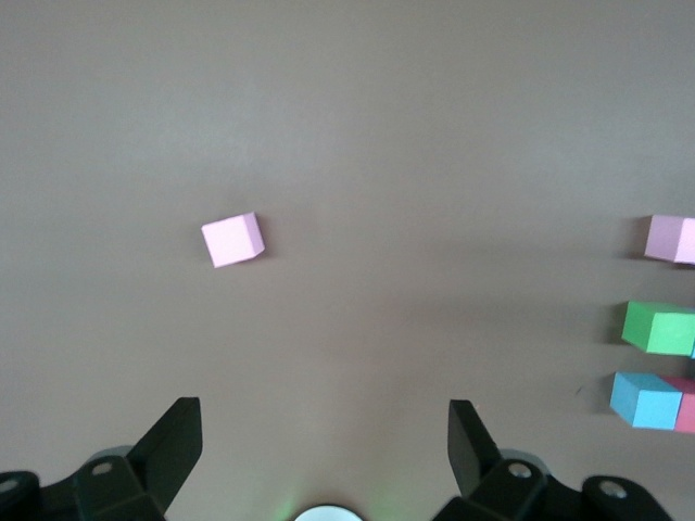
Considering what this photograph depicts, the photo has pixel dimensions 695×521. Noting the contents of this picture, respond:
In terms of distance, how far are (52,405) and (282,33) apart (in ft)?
2.349

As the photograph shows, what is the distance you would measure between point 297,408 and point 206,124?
469 millimetres

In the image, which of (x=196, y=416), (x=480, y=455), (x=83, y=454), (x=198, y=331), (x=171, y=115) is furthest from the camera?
(x=83, y=454)

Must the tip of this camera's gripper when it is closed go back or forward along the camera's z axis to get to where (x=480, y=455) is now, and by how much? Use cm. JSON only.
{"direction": "back", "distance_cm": 4.9}

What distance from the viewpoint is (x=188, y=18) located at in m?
0.589

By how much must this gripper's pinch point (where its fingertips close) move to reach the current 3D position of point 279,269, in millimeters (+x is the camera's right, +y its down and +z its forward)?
(-100, -55, 488)

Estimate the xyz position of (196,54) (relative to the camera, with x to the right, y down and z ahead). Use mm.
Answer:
(-222, -301, 598)

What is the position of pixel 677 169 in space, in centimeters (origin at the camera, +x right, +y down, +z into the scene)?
(46.7, -13.7, 59.8)

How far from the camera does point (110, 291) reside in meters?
0.673

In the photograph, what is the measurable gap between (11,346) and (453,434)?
824 mm

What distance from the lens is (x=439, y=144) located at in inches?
23.85

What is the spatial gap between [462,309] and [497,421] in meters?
0.202

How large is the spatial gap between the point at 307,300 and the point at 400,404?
0.751 ft

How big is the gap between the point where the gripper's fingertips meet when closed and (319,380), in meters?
0.538

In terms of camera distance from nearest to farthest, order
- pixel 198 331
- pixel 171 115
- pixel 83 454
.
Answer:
pixel 171 115
pixel 198 331
pixel 83 454

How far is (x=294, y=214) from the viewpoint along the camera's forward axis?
2.082ft

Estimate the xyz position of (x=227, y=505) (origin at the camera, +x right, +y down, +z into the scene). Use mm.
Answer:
(-219, 426, 740)

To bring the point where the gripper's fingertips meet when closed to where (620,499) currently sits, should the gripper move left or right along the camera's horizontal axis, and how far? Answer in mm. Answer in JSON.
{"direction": "right", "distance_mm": 69}

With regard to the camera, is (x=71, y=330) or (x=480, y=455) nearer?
(x=480, y=455)

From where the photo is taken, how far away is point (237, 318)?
0.672 meters

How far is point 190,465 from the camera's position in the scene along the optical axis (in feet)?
0.463

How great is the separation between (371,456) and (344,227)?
1.278 feet

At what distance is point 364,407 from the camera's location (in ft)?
2.267

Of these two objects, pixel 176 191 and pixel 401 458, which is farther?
pixel 401 458

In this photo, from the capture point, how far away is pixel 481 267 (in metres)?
0.637

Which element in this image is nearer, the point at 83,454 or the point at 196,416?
the point at 196,416

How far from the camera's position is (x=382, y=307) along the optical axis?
0.657 meters
